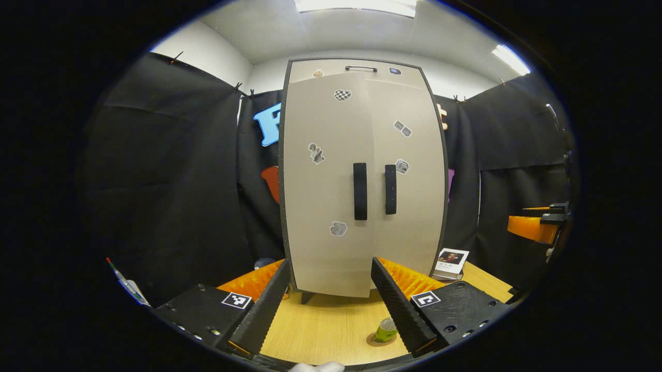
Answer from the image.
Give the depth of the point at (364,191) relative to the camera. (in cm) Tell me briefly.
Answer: Relative to the camera, the point at (364,191) sits at a depth of 37.3 centimeters.
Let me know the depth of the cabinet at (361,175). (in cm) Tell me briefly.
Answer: The range from the camera to the cabinet at (361,175) is 37.1 centimeters.
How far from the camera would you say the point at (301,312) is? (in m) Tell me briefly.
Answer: Relative to the camera, the point at (301,312) sits at a depth of 0.453 meters.
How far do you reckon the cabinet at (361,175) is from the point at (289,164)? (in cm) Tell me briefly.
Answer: The distance from the cabinet at (361,175) to the point at (289,164) is 19.1 centimeters.
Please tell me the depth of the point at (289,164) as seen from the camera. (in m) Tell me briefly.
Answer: The range from the camera to the point at (289,164) is 0.426 meters.
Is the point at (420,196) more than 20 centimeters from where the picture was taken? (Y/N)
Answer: Y
